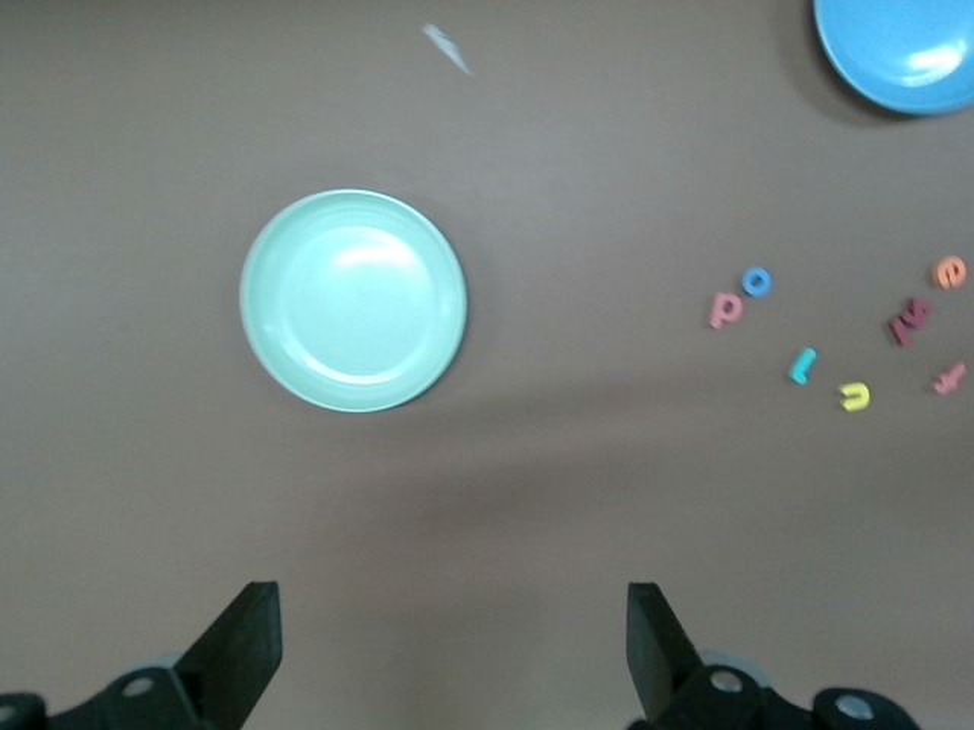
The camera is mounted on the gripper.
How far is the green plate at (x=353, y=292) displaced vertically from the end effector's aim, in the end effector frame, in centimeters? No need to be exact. 10 up
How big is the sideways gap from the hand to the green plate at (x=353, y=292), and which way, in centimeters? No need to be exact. 12 to the left
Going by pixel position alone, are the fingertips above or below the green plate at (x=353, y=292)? below
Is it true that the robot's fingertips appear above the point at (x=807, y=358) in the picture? no
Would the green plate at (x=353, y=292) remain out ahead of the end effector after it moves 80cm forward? no
